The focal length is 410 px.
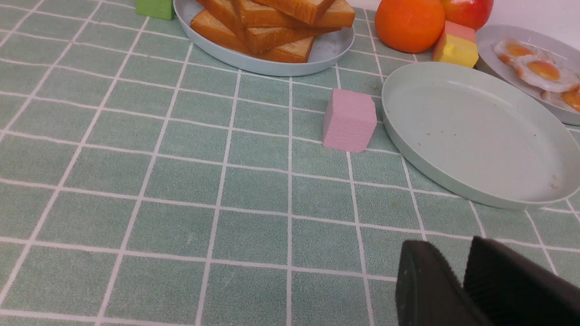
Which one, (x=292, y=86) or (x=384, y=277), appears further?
(x=292, y=86)

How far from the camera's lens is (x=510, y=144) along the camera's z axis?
0.38 meters

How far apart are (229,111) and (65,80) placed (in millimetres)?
128

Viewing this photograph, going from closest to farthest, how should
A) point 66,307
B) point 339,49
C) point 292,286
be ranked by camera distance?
point 66,307 < point 292,286 < point 339,49

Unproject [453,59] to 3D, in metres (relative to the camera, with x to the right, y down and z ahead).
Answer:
(0.168, -0.114, 0.430)

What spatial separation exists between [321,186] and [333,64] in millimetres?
169

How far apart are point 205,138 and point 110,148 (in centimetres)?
6.5

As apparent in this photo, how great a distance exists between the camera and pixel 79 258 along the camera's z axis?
22.2 centimetres

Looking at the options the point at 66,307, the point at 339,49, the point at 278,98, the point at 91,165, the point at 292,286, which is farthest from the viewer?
the point at 339,49

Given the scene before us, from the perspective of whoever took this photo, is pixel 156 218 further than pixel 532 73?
No

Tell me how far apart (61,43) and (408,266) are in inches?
14.15

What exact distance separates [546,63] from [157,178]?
18.30 inches

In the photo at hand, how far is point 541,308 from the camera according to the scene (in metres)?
0.09

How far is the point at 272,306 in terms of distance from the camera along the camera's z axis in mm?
226

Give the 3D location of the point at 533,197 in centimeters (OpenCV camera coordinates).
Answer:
(19.3, 2.3, 33.0)

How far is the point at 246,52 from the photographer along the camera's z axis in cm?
39.1

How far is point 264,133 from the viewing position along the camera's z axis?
0.32 meters

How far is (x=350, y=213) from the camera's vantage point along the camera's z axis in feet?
0.93

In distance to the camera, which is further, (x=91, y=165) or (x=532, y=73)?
(x=532, y=73)

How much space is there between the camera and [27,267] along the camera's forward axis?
0.21 m

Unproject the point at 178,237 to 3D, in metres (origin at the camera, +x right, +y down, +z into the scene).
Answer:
(-0.068, 0.041, 0.244)

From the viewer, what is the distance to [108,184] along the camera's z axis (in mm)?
259

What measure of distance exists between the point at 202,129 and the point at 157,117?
0.04 metres
